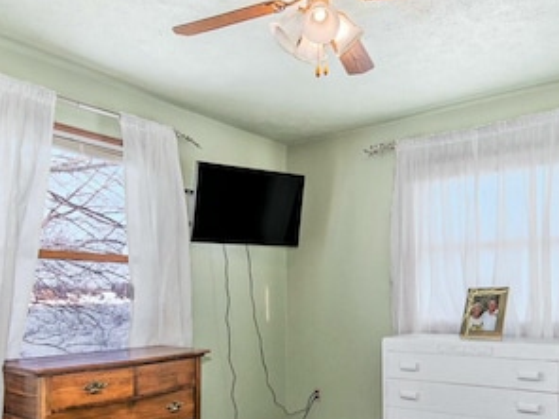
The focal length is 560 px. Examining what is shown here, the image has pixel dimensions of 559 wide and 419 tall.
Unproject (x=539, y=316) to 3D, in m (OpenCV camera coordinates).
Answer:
(1.64, 0.68, 3.37)

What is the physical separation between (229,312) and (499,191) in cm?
217

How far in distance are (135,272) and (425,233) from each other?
6.62ft

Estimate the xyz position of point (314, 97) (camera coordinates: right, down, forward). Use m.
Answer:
(0.24, -0.73, 3.84)

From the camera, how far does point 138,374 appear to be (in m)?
2.96

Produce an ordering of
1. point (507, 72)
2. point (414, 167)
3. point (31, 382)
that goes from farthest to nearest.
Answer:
point (414, 167) > point (507, 72) > point (31, 382)

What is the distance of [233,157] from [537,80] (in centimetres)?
224

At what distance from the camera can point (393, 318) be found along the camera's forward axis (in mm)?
4011

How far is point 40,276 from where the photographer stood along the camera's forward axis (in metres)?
3.26

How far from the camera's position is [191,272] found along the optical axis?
13.2 feet

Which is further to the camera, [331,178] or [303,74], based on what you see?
[331,178]

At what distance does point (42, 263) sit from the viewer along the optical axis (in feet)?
10.7

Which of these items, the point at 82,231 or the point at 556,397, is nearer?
the point at 556,397

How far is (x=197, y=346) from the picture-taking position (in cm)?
402

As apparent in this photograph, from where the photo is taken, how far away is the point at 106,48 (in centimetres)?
315

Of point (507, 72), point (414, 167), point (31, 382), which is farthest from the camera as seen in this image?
point (414, 167)

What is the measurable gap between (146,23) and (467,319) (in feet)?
8.42

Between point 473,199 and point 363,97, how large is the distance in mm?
1014

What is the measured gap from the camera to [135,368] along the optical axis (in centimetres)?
294

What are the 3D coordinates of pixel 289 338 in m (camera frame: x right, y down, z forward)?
(0.10, 1.14, 4.74)

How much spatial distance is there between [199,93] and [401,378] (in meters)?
2.27

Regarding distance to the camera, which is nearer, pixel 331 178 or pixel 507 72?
pixel 507 72

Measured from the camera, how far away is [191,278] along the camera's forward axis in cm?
400
